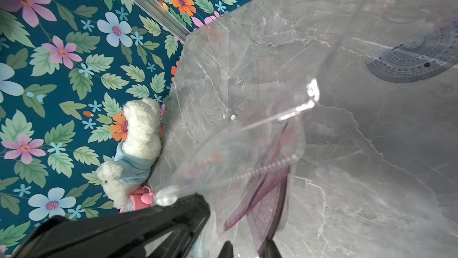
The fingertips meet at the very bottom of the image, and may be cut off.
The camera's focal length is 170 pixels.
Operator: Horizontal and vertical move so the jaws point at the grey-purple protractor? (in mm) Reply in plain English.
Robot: 209mm right and 93mm up to line up with the grey-purple protractor.
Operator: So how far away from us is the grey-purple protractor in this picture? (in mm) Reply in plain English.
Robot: 204mm or so.
